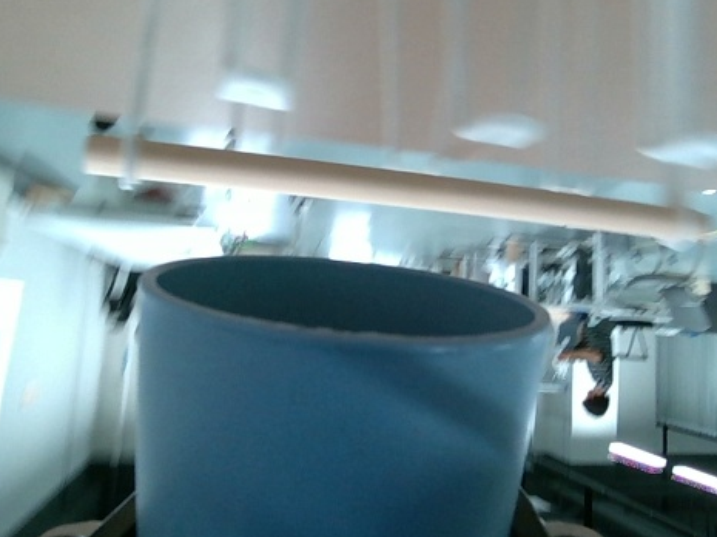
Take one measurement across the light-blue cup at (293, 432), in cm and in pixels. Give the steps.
Physical size: about 6.5 cm
Endpoints: (138, 432), (531, 432)
Size in pixels = 531 - 138 = 393 px
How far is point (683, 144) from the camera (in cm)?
26.7
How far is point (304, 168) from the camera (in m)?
0.21
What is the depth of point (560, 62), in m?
0.48
